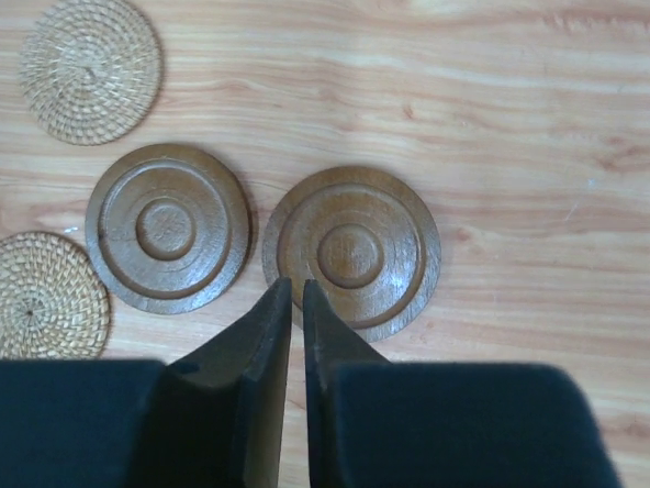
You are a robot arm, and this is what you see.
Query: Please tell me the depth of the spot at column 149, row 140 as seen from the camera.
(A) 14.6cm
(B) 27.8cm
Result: B
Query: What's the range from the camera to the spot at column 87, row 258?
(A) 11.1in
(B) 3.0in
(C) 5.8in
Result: A
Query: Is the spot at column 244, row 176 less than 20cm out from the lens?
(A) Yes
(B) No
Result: B
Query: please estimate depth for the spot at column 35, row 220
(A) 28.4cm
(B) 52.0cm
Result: A
